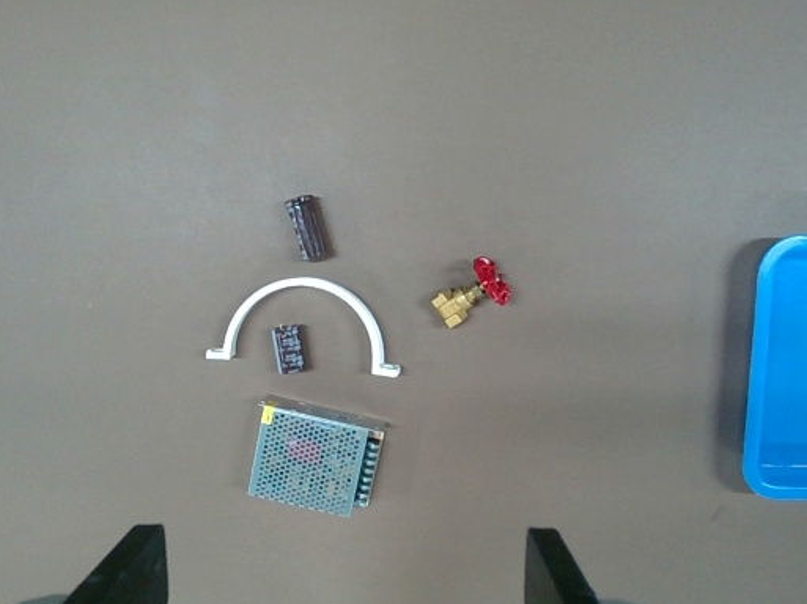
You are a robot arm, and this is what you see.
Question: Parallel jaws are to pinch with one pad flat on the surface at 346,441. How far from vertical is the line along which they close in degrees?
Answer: 4

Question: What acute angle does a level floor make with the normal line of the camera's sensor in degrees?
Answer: 84

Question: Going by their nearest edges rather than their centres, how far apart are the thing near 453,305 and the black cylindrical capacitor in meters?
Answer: 0.111

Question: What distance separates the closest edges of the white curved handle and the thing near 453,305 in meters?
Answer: 0.058

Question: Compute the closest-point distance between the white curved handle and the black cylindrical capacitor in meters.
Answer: 0.019

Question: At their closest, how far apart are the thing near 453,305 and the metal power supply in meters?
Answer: 0.120

